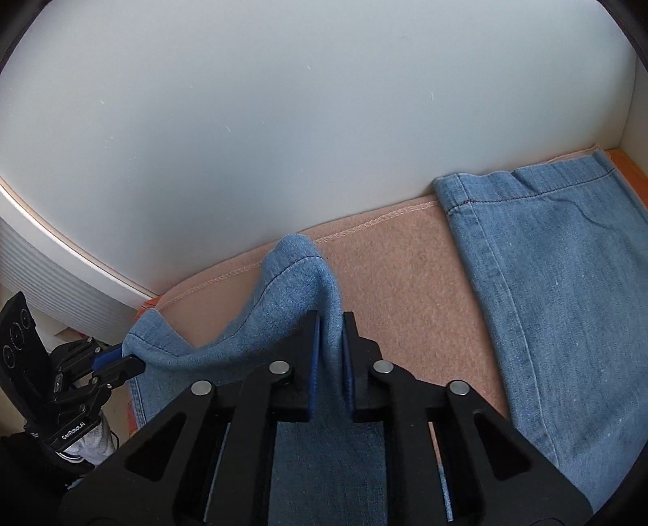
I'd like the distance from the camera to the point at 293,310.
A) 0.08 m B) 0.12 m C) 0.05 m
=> B) 0.12 m
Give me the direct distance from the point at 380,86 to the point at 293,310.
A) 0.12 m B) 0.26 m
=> A) 0.12 m
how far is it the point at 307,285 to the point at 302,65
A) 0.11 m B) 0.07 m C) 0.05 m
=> A) 0.11 m
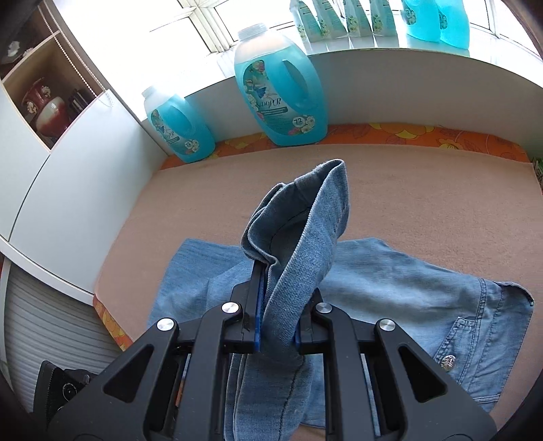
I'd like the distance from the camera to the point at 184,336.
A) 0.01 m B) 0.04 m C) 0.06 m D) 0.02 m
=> C) 0.06 m
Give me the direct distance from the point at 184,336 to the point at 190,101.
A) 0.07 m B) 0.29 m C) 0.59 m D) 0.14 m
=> C) 0.59 m
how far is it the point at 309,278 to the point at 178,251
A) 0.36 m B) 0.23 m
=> A) 0.36 m
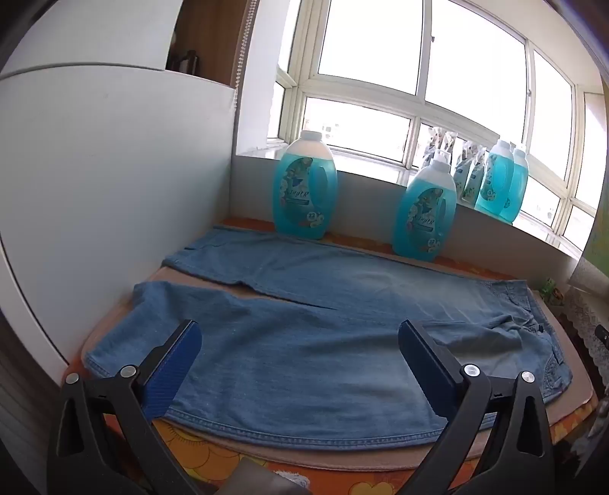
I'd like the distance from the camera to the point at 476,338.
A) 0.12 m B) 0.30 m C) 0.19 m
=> B) 0.30 m
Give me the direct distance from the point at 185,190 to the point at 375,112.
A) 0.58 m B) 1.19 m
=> B) 1.19 m
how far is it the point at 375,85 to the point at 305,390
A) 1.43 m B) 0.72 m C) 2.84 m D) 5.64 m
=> A) 1.43 m
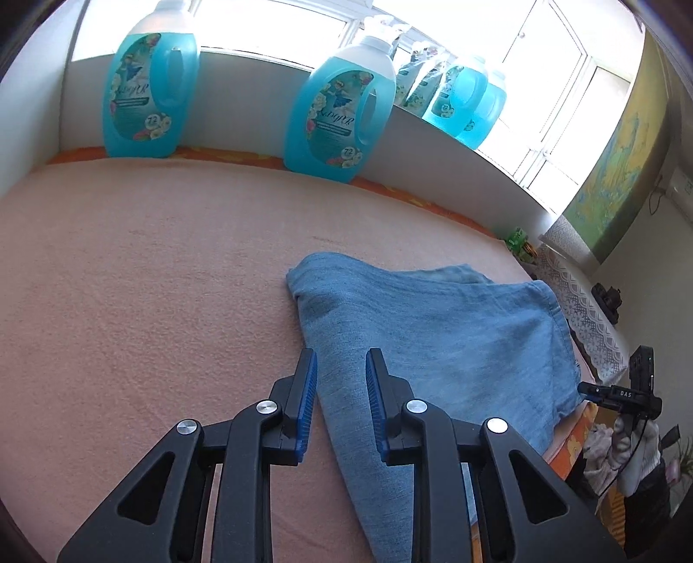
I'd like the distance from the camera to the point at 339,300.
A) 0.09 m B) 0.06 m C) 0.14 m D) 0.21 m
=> D) 0.21 m
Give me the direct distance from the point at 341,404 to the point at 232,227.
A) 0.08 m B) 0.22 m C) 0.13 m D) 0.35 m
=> B) 0.22 m
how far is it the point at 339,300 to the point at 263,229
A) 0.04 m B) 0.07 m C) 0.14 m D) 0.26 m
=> C) 0.14 m
